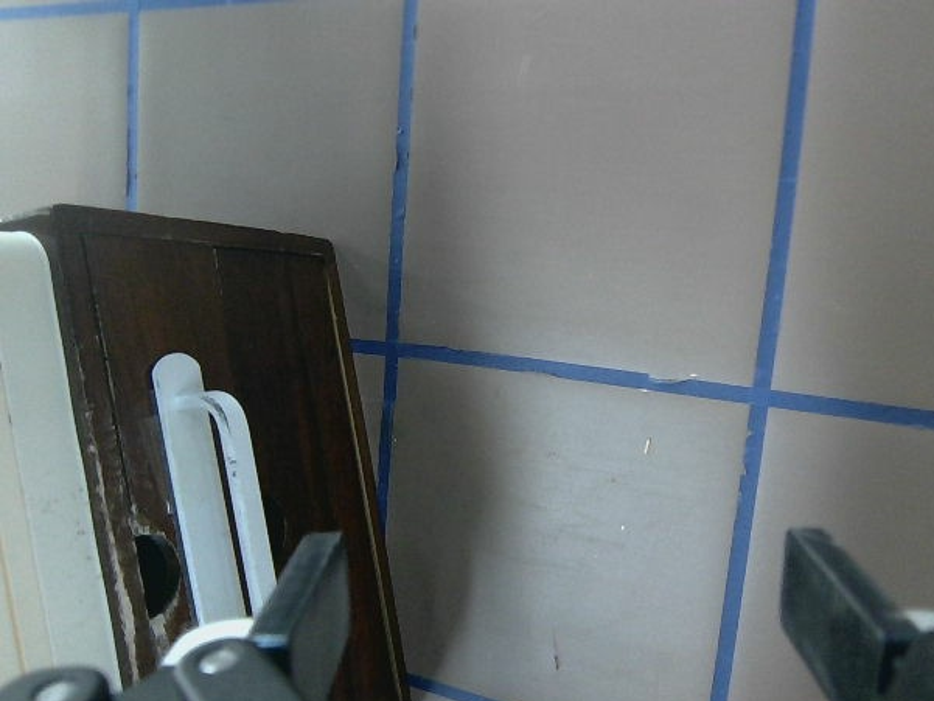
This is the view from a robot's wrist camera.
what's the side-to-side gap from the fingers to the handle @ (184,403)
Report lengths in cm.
16.9 centimeters to the left to line up with the handle @ (184,403).
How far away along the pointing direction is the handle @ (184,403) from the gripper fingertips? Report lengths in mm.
Something like 180 millimeters.
